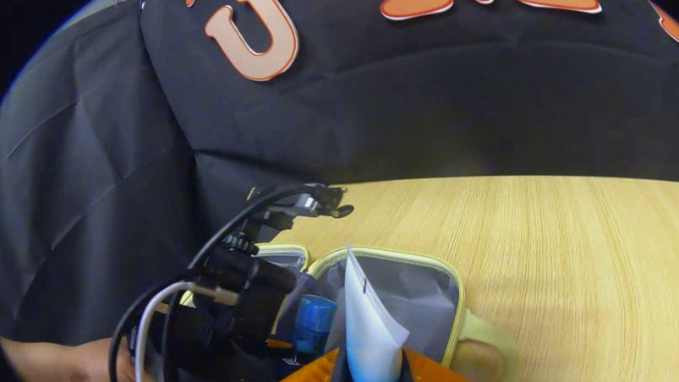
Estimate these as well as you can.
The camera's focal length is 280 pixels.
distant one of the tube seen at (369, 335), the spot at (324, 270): spot at (324, 270)
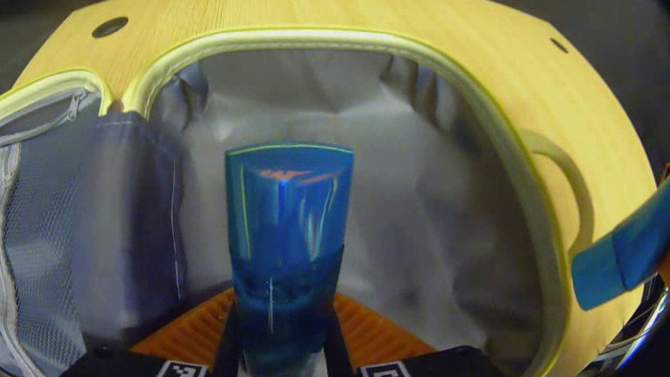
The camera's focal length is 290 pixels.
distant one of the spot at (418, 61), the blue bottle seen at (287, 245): spot at (418, 61)
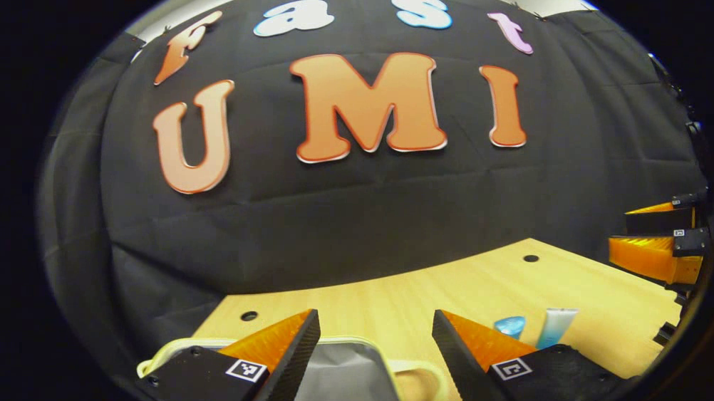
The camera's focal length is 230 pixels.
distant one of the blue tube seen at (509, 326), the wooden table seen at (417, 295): wooden table
